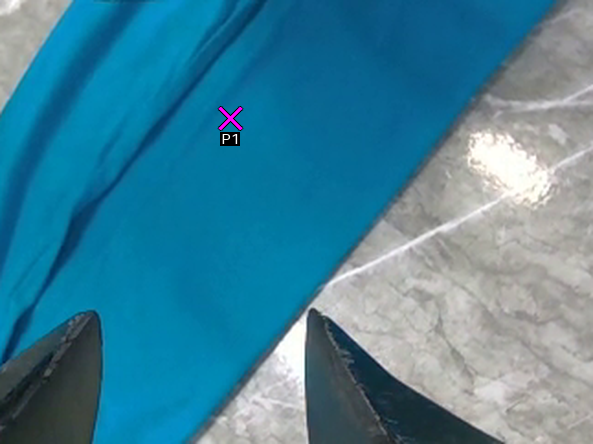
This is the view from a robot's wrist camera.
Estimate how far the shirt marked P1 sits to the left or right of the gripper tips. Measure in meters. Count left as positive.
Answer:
-0.006
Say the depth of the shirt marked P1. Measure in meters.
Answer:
0.363
